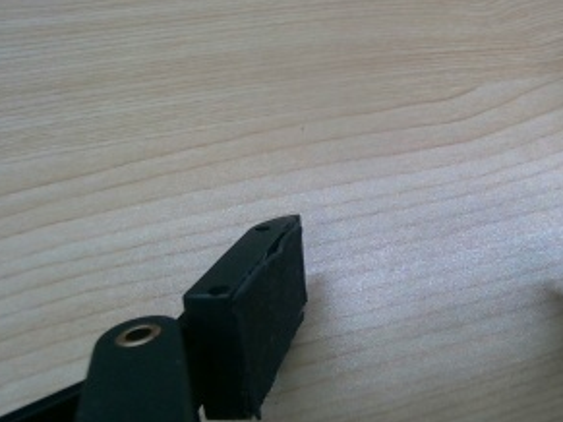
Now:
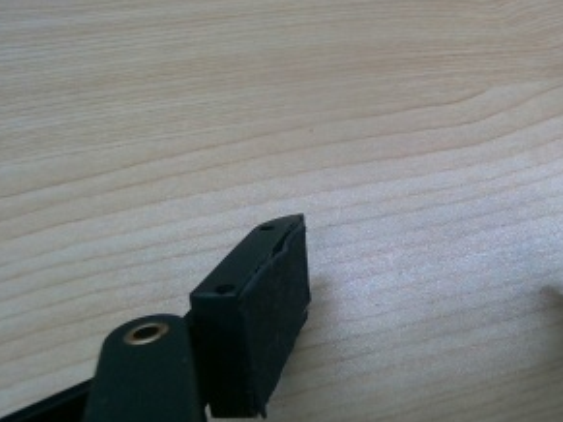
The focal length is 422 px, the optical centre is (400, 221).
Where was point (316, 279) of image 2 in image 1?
[309, 277]
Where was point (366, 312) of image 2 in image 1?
[358, 309]
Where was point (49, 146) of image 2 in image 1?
[38, 145]
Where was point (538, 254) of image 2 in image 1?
[530, 250]
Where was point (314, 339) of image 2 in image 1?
[307, 336]
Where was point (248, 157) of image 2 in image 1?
[239, 156]
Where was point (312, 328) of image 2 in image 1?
[305, 325]
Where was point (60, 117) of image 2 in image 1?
[50, 116]
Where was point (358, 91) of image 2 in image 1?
[350, 89]
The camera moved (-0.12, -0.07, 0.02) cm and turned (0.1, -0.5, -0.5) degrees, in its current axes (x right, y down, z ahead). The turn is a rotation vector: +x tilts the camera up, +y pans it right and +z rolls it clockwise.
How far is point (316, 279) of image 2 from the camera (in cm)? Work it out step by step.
In image 1: (309, 277)
Lens distortion: small
Corrected for the turn = (309, 277) rotated by (-0.1, 0.5, 0.5) degrees = (312, 277)
Parallax in x = 312 - 316 = -4 px, too small to triangulate
Estimated depth ≈ 11.0 cm
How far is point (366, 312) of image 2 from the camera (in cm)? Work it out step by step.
In image 1: (358, 309)
Lens distortion: small
Corrected for the turn = (358, 309) rotated by (-0.1, 0.5, 0.5) degrees = (361, 309)
Parallax in x = 361 - 366 = -5 px, too small to triangulate
Estimated depth ≈ 10.6 cm
